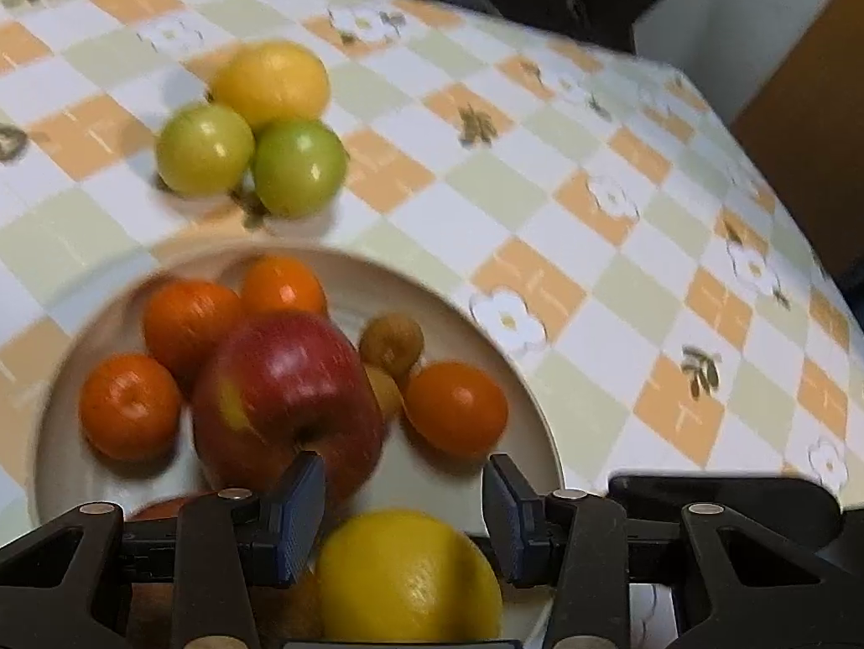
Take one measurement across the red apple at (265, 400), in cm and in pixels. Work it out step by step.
Real size ≈ 5.8 cm
Endpoints: (193, 390), (381, 416)
Size in pixels = √((381 − 193)² + (416 − 390)²) = 190 px
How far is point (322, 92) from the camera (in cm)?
31.2
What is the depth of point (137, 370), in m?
0.196
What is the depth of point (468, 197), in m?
0.365
